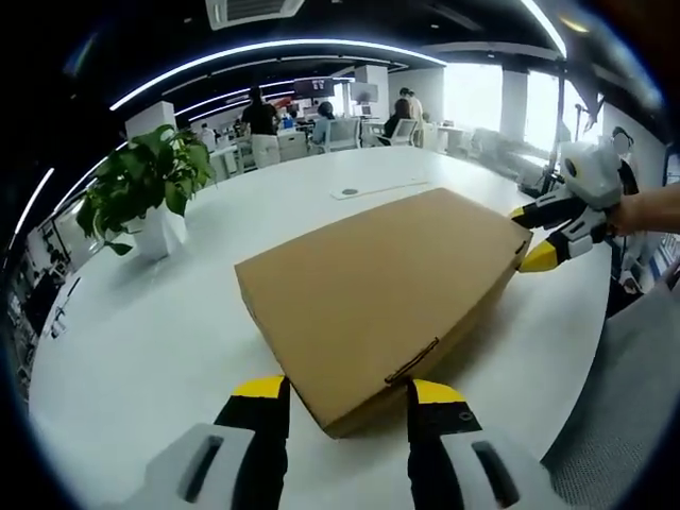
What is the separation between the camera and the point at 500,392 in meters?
0.163

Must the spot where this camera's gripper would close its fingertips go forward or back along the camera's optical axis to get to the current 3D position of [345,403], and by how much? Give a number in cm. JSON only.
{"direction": "back", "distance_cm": 3.2}

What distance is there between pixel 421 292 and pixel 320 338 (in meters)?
0.070

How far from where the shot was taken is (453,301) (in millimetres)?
133

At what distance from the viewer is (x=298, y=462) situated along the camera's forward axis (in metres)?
0.136

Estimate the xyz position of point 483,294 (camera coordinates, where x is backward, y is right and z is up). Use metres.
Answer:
(-0.136, 0.093, -0.012)

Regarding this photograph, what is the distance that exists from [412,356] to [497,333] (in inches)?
6.99

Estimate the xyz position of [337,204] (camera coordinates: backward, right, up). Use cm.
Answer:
(-48.2, -3.0, 16.3)

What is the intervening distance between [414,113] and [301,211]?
9.893ft

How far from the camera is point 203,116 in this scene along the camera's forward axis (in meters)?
3.825

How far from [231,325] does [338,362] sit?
0.201 meters

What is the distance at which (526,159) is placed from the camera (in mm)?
1434

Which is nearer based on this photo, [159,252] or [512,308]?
[512,308]

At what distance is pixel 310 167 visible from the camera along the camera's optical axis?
0.770 metres

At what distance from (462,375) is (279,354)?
17.4 cm

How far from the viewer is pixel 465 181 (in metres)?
0.614

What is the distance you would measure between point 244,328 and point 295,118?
18.359 ft

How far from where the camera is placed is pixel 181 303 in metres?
0.279

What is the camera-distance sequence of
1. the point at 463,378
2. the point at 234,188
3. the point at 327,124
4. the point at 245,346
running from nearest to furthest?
the point at 463,378 < the point at 245,346 < the point at 234,188 < the point at 327,124

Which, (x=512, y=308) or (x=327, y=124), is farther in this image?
(x=327, y=124)

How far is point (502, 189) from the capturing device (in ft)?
1.901

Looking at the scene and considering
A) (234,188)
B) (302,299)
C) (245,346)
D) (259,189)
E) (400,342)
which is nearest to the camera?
(400,342)

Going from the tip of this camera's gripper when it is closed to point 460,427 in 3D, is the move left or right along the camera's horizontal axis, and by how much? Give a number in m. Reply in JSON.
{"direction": "right", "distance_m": 0.043}

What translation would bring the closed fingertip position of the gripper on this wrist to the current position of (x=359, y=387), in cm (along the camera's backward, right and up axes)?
(2.6, 0.7, -0.2)

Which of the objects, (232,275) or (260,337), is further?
(232,275)

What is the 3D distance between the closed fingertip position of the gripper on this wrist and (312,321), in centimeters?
3.2

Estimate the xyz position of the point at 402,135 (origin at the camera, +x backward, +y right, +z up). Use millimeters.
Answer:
(-2501, 686, 1896)
